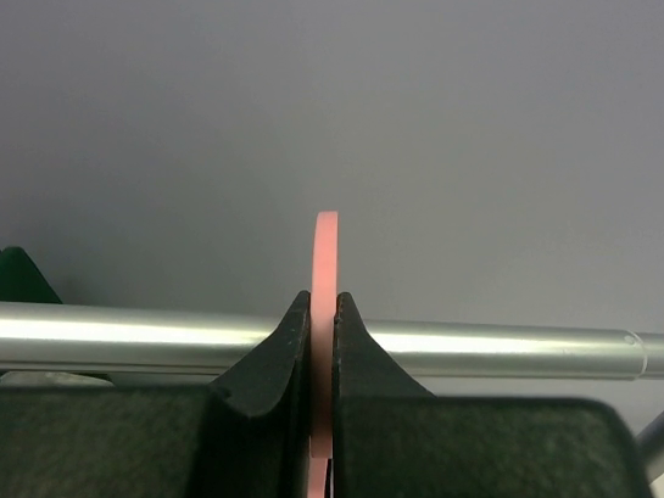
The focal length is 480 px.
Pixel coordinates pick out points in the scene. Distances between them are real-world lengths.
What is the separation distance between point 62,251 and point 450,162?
32.5 cm

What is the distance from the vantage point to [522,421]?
3.6 cm

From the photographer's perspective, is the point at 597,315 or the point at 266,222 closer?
the point at 266,222

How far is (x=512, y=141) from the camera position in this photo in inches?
14.37

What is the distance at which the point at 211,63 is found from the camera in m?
0.313

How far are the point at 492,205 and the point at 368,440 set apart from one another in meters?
0.394

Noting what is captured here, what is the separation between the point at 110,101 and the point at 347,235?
0.205 metres

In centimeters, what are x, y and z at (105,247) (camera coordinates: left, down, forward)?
(18.8, -0.1, 40.0)

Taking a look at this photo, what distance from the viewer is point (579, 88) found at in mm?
341

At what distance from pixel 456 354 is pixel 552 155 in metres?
0.280

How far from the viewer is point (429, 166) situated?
37.3 centimetres

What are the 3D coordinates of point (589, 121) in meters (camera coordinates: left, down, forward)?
(-0.199, -0.099, 0.358)

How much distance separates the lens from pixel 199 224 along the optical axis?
392mm

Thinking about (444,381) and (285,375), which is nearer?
(285,375)

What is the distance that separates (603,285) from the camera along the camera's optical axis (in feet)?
1.580

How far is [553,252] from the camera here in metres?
0.444

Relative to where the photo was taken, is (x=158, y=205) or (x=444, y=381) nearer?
(x=158, y=205)
